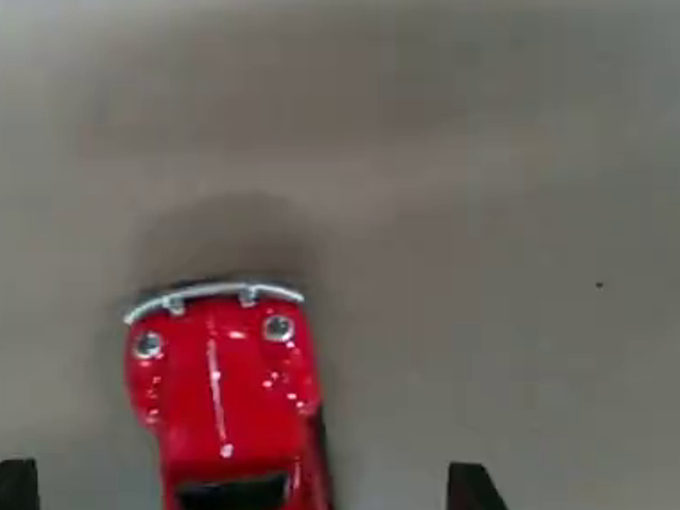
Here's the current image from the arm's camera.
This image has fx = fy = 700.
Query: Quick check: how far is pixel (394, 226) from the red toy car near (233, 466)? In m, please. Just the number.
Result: 0.068
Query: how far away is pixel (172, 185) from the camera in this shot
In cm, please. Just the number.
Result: 16.2
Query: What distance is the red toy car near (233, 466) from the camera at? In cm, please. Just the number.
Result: 15.7
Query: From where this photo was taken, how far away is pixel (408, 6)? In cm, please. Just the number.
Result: 15.2
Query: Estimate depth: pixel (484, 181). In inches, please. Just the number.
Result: 6.6
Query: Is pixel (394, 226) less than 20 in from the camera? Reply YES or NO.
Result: YES.
